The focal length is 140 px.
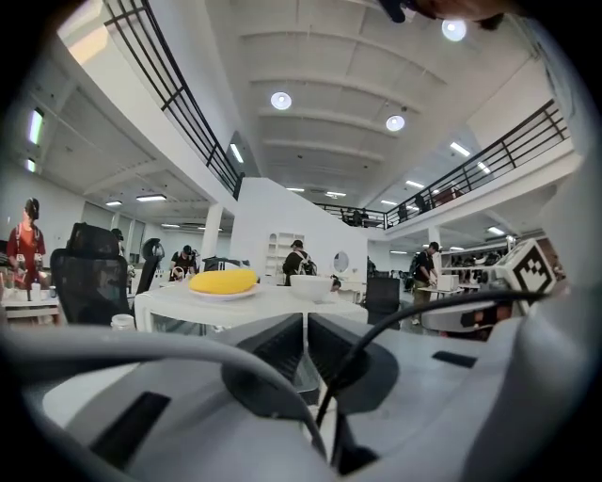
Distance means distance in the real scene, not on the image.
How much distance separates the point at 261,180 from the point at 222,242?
3.061 meters

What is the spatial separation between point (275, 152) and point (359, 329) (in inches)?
284.51

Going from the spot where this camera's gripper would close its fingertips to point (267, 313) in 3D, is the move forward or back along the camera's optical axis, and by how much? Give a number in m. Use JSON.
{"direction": "forward", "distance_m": 0.095}

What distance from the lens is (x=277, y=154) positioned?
5950 mm

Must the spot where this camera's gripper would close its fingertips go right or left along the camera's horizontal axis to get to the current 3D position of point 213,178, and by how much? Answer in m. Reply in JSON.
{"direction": "left", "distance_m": 1.956}

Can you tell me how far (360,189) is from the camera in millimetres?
7707

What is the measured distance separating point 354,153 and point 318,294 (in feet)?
23.075

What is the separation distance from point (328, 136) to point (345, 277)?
17.654ft

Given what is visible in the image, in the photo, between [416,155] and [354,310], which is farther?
[416,155]

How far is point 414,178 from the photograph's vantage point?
5260 mm

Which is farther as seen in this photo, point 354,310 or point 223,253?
point 223,253

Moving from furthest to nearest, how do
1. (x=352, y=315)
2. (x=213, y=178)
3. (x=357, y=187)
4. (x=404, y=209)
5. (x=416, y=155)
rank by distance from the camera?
(x=357, y=187)
(x=404, y=209)
(x=416, y=155)
(x=213, y=178)
(x=352, y=315)

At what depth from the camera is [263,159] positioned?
585.7cm

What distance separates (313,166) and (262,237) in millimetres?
4819

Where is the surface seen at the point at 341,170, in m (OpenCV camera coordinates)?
(1.992, -3.606, 6.587)

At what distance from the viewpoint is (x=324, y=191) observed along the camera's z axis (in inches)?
326.31

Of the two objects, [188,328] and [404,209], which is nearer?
[188,328]

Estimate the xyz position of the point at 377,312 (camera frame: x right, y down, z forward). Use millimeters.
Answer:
(1063, 990, 1752)

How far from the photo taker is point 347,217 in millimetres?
6285

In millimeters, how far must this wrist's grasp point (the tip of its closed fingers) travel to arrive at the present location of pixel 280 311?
136

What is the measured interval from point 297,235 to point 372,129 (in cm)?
510.0

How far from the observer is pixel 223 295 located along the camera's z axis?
8.20 inches

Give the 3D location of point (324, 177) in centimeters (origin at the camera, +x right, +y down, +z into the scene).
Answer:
(116.2, -348.6, 719.2)

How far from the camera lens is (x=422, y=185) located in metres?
5.541

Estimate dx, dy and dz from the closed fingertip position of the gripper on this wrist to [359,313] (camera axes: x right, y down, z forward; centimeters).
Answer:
(10.3, 8.4, 13.7)

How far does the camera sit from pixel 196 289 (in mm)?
195

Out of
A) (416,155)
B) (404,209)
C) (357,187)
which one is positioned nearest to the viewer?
(416,155)
